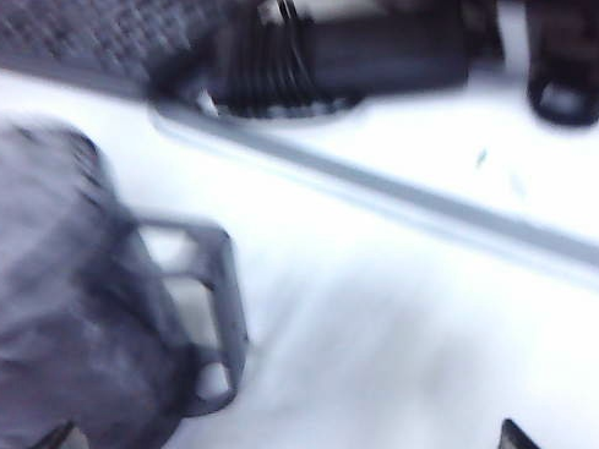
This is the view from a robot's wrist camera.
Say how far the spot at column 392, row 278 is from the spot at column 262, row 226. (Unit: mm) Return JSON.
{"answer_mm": 70}
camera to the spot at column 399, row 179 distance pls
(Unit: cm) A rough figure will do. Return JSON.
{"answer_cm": 28}
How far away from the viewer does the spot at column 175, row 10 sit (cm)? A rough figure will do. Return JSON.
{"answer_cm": 39}
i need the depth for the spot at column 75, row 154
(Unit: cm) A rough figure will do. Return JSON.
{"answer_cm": 16}
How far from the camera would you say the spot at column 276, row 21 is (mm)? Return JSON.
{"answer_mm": 341}
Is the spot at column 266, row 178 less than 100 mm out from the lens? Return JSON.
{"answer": false}
